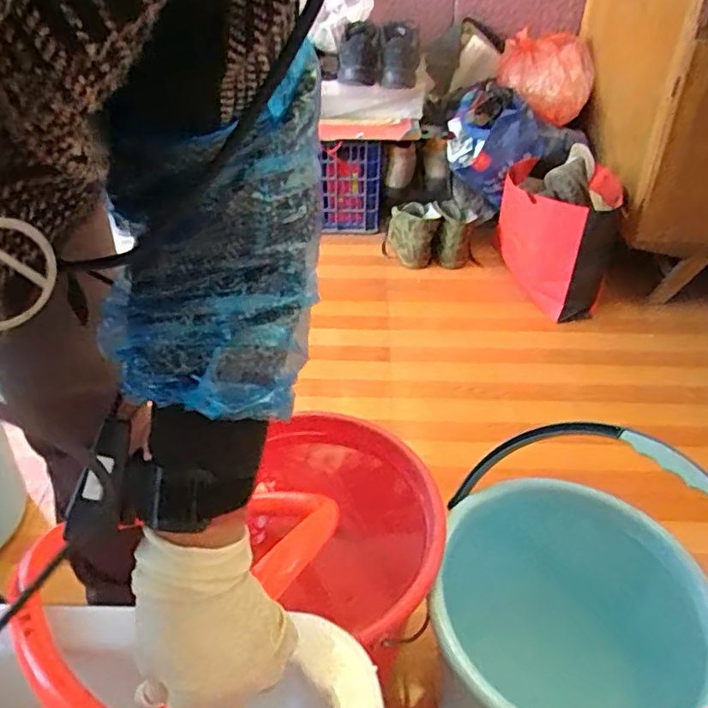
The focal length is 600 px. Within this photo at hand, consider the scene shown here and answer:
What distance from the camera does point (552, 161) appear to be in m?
1.444

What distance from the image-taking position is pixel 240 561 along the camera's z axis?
14.40 inches

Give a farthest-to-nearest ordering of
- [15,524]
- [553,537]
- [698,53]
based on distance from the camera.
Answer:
1. [698,53]
2. [15,524]
3. [553,537]

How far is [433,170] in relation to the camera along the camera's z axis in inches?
63.49

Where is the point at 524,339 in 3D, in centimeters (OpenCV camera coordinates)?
(41.3, -3.6, 147.5)

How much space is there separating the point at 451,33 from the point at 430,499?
1415 millimetres

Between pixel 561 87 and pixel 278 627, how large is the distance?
1511mm

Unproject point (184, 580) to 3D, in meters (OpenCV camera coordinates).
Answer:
(-0.094, 0.126, 0.339)

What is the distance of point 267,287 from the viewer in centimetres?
33.2

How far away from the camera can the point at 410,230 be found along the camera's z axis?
1499mm

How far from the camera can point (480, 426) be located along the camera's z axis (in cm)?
119.3

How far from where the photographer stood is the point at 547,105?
59.40 inches

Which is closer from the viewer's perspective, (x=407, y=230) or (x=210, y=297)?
(x=210, y=297)

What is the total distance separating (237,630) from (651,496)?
859 millimetres

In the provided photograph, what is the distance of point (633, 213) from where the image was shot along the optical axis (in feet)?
4.402

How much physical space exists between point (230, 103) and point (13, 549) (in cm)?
96.7

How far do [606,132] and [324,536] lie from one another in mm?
1300

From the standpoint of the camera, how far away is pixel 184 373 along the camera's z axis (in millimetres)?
324

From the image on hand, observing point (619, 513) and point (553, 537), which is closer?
point (619, 513)

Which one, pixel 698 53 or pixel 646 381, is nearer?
pixel 698 53

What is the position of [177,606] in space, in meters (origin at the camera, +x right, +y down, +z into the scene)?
(-0.098, 0.140, 0.338)

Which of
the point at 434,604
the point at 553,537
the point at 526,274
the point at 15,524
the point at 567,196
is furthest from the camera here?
the point at 526,274

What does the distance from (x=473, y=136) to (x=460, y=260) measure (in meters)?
0.304
